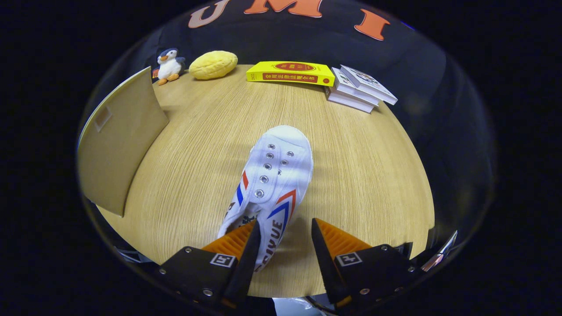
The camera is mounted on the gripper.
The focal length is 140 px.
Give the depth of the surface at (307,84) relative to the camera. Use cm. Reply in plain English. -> Relative to the camera, the surface at (307,84) sits at a depth of 43.6 centimetres.
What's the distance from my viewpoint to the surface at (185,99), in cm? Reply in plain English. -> The distance between the lens and the surface at (185,99) is 30.1 centimetres.
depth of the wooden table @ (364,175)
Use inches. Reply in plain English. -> The wooden table @ (364,175) lies at roughly 9.7 inches from the camera.
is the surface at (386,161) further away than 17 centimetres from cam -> Yes.
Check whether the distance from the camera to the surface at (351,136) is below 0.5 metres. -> Yes.
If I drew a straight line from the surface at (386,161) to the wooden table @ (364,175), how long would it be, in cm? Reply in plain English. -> As the crow flies, the surface at (386,161) to the wooden table @ (364,175) is 10.0 centimetres.
